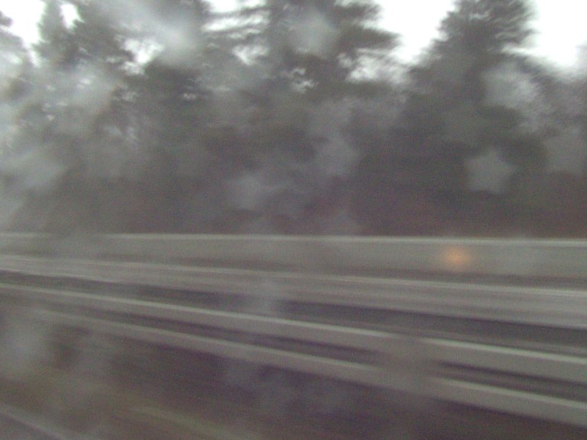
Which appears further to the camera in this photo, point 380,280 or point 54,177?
point 54,177

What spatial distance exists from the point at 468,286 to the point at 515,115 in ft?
101

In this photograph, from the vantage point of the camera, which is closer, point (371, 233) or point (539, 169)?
point (371, 233)

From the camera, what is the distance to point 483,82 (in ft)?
105

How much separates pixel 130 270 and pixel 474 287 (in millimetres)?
3185

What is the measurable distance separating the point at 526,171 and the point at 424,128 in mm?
5210

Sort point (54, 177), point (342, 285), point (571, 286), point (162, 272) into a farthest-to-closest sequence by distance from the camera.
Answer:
point (54, 177)
point (162, 272)
point (342, 285)
point (571, 286)

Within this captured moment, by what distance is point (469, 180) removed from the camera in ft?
102

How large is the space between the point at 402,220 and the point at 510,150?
29540mm

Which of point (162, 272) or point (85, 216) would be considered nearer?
point (162, 272)

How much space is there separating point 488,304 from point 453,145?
2905cm

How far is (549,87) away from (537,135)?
2740 mm

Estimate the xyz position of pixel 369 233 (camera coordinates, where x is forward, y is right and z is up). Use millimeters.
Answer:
(4088, 479, -80)

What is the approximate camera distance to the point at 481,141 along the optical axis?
1208 inches

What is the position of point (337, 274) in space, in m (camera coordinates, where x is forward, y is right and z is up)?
(4.18, 0.29, -0.34)

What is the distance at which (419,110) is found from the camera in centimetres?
3154

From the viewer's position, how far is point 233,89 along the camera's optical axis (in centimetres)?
3998

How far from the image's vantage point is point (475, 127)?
29.9m

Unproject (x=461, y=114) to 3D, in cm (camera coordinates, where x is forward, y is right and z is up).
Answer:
(3177, 829, 506)

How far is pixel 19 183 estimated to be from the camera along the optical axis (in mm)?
58895

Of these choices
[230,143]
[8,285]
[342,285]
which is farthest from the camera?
[230,143]

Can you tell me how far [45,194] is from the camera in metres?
57.7

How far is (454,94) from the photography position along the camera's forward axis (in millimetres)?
32359
